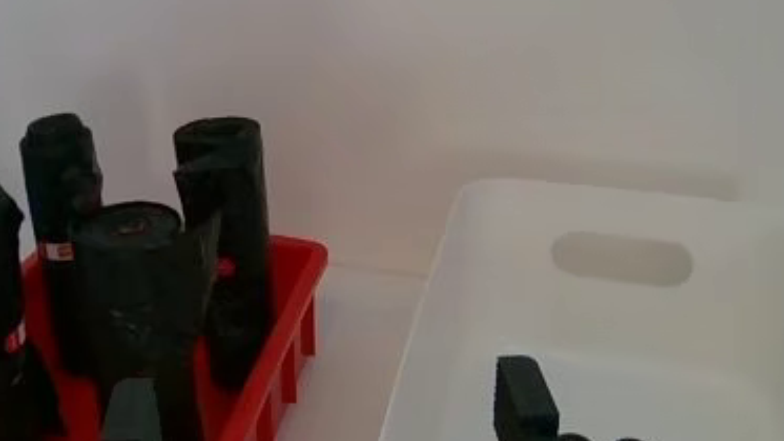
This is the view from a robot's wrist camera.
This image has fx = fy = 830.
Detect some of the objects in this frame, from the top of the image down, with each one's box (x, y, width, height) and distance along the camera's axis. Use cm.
black plastic bag roll: [21, 113, 82, 263], 45.1 cm
black plastic bag roll: [174, 118, 99, 273], 43.1 cm

